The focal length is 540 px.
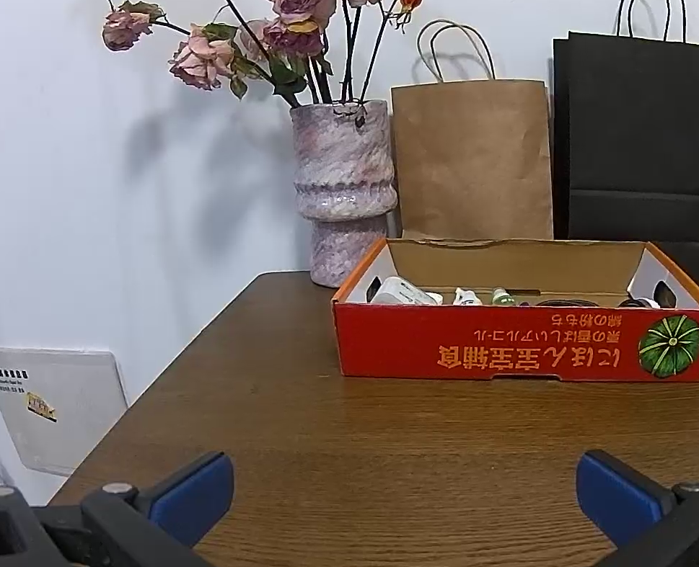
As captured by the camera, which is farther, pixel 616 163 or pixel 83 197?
pixel 83 197

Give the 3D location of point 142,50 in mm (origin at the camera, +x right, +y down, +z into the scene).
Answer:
(-345, -383, 781)

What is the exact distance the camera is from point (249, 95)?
30.71 inches

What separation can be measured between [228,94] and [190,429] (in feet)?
1.811

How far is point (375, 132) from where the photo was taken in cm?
66.4

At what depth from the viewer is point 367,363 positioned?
1.547ft

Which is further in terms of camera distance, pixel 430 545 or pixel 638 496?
pixel 430 545

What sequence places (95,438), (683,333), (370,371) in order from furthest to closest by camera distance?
(95,438) > (370,371) > (683,333)

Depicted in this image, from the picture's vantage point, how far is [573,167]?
0.617 meters

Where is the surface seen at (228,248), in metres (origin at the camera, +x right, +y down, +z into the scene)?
(-0.198, -0.059, 0.864)

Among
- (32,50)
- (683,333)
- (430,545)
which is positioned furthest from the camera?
(32,50)

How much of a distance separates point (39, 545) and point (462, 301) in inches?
20.83

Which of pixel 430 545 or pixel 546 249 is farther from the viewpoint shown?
pixel 546 249

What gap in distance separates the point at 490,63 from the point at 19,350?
3.526ft

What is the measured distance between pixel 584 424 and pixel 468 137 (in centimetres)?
43.4

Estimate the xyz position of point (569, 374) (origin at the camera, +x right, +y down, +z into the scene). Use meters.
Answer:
(0.187, 0.077, 0.429)

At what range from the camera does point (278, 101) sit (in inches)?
30.48

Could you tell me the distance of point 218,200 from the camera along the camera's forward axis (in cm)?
84.1

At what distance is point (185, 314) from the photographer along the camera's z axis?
3.017 feet

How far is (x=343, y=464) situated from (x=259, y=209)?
0.547m

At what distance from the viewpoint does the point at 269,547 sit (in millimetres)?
287

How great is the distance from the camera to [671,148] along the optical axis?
0.580m

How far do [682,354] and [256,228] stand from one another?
0.639m
